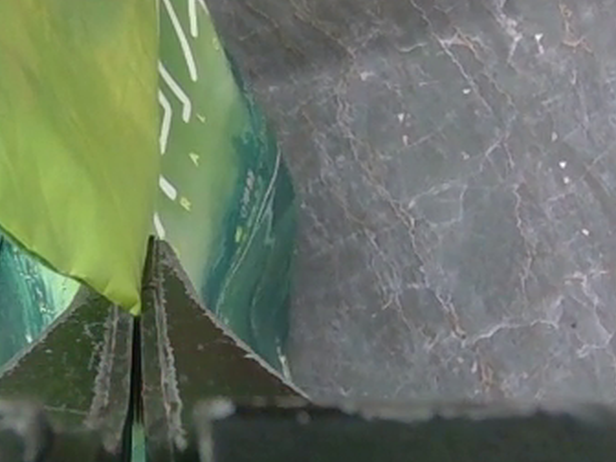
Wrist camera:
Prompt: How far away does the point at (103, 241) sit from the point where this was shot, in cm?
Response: 10.8 cm

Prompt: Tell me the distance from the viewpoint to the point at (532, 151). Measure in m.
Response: 0.395 m

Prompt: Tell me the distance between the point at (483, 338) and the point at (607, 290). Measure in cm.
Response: 6.2 cm

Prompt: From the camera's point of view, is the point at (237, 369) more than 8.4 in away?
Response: No

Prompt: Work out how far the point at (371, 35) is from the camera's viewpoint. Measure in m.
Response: 0.383 m

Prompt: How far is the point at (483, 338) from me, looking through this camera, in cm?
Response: 39.2 cm

